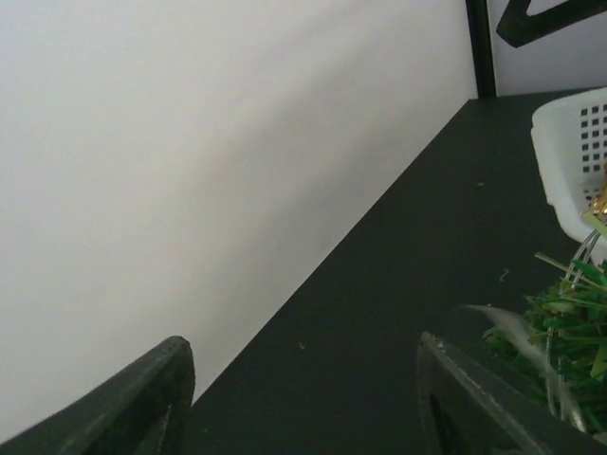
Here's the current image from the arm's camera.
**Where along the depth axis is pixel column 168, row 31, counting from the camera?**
Around 341 mm.

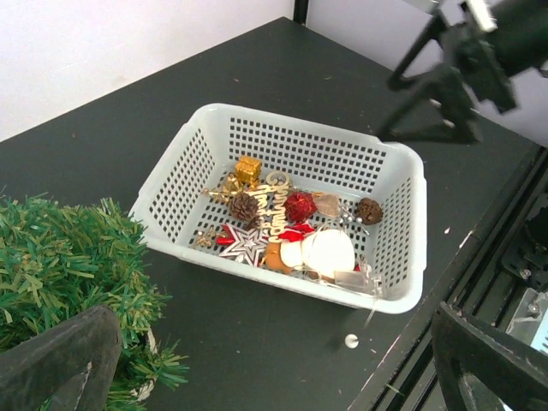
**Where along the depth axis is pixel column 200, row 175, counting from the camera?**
Around 535 mm.

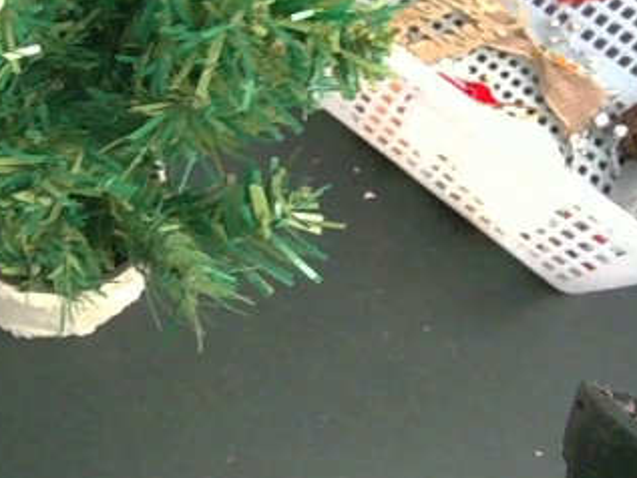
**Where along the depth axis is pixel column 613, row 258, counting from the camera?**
Around 423 mm.

